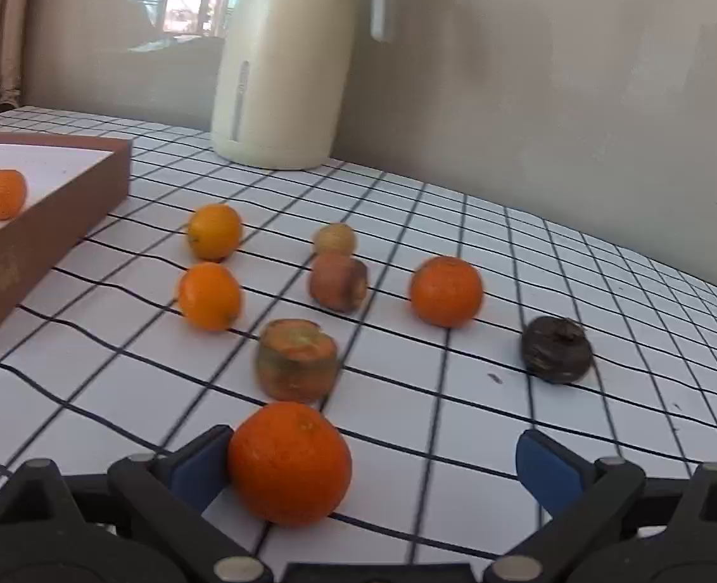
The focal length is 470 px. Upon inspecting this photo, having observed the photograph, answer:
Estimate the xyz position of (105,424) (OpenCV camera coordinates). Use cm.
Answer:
(-9.7, 4.9, 15.7)

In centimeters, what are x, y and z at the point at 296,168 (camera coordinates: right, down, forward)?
(-6.4, -12.6, 47.3)

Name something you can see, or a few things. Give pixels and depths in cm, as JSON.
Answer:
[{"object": "checked tablecloth", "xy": [643, 428], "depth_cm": 21.8}]

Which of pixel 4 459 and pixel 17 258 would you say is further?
pixel 17 258

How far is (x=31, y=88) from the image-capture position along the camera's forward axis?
2.095 feet

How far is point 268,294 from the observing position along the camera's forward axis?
261mm

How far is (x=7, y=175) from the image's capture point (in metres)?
0.262

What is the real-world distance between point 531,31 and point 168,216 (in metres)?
0.436

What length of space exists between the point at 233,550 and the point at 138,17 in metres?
0.732

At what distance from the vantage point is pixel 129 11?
554mm

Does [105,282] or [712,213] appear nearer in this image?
[105,282]

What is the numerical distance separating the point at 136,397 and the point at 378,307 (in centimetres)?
14.6

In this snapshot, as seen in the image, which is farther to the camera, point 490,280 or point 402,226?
point 402,226

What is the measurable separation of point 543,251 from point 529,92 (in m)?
0.208

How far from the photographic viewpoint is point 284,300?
0.261 meters

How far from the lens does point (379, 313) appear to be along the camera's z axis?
0.877ft

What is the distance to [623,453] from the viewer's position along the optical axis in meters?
0.197

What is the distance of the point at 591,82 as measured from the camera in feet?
1.530
